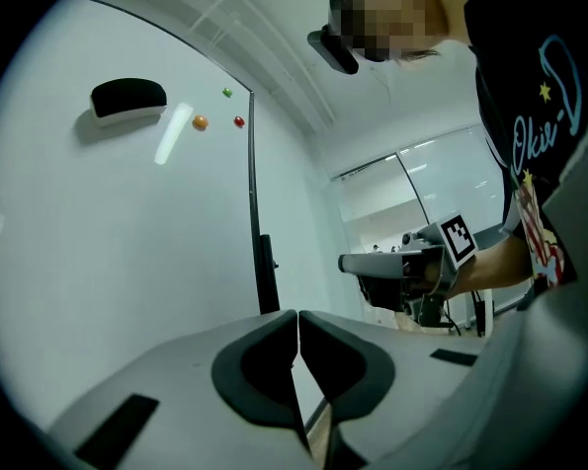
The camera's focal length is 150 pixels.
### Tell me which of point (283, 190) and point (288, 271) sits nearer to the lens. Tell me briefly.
Point (288, 271), by the look of it.

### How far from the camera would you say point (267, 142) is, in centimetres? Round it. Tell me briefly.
Roughly 112 centimetres from the viewpoint.

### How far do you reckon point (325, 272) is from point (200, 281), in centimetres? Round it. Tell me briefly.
Approximately 126 centimetres.

